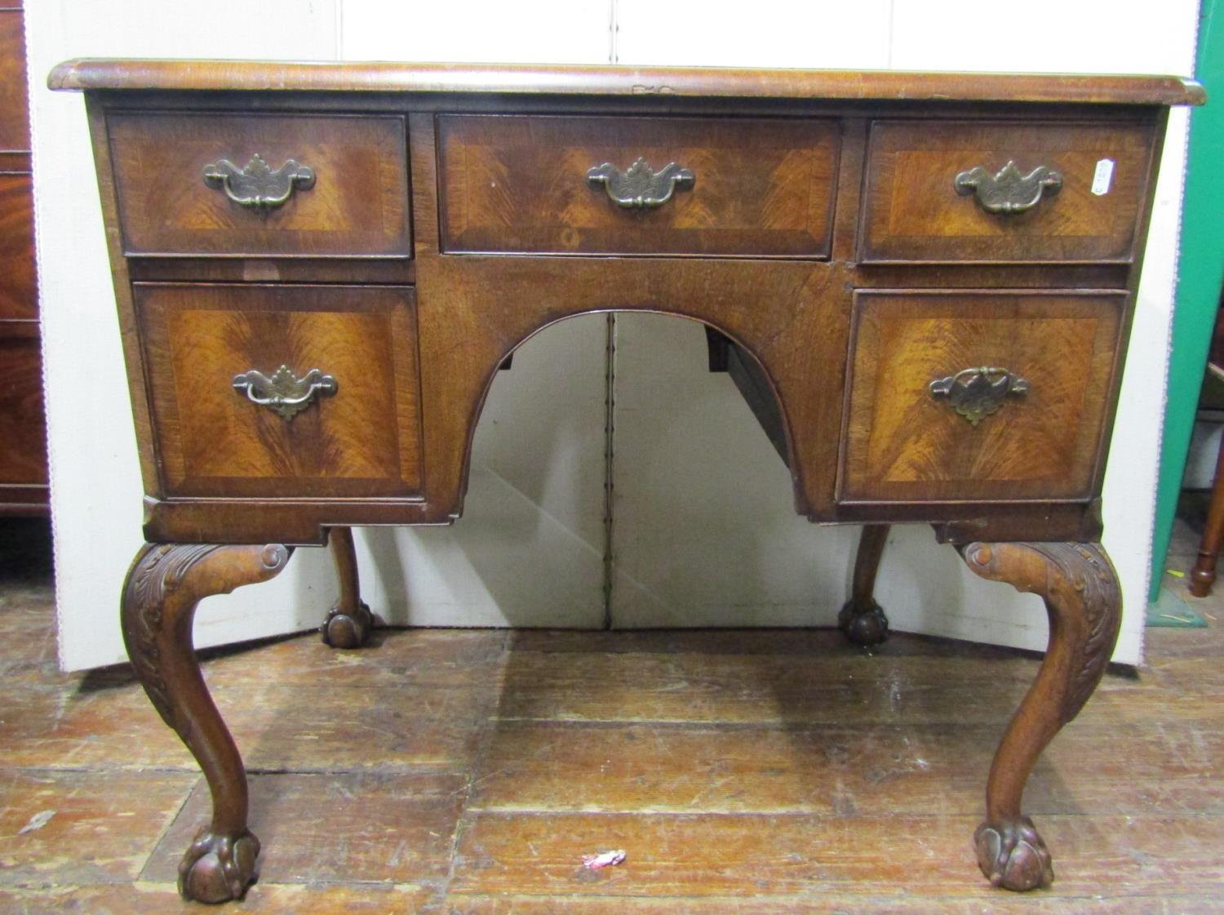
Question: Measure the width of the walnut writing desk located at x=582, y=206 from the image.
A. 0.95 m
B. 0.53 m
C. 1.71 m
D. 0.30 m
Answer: A

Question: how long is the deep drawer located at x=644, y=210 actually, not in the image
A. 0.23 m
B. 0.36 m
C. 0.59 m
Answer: B

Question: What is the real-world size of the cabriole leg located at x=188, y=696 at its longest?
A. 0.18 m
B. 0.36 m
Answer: B

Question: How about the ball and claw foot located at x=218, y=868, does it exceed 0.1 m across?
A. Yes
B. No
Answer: B

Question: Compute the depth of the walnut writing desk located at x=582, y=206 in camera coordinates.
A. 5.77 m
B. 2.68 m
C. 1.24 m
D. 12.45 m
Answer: C

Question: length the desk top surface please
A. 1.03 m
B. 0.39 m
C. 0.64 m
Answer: A

